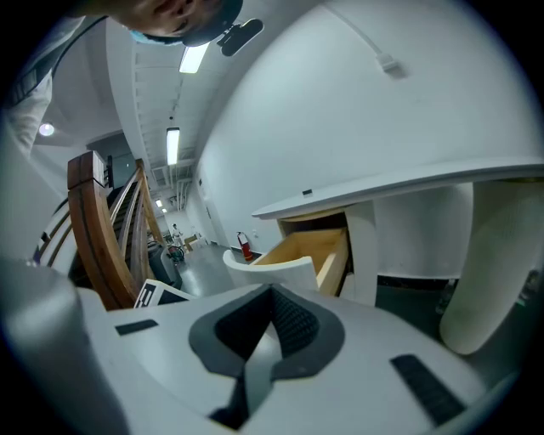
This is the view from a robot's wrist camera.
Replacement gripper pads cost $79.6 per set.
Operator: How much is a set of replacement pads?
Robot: $79.6
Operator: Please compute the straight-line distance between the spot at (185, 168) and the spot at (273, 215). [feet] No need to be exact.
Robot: ~13 feet
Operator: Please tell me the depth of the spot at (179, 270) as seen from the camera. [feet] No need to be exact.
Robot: Roughly 8 feet from the viewpoint.
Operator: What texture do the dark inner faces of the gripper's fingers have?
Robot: They have a fine, bumpy, grid-like texture.
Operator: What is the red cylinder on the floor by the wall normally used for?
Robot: Putting out fires
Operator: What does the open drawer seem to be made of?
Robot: The drawer seems to be made of light-coloured wood.
